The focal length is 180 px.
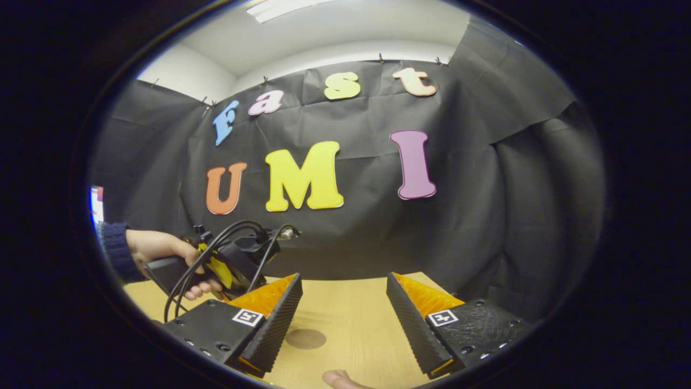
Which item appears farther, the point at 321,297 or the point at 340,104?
the point at 340,104

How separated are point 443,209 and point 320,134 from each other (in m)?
0.624

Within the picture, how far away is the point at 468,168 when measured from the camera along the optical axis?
557 mm

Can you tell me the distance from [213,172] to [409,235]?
1.126 meters

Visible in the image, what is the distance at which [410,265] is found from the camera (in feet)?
2.049

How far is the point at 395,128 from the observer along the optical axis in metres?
0.635

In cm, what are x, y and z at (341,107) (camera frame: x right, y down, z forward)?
(-3.0, -49.7, 72.8)

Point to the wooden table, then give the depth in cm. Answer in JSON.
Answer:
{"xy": [350, 324], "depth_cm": 34.1}

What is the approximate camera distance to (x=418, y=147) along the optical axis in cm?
57.2

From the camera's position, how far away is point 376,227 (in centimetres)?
62.3

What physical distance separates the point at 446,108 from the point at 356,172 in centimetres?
52.6

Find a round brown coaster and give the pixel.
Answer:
(305, 339)

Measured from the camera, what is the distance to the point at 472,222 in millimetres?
554

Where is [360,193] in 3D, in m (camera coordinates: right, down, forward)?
(0.047, -0.023, 0.638)

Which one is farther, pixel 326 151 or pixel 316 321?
pixel 326 151

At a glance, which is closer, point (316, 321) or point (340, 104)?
point (316, 321)

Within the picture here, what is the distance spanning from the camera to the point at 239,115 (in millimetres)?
825

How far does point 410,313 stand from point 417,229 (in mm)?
570

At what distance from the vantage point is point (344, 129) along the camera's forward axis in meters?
0.700
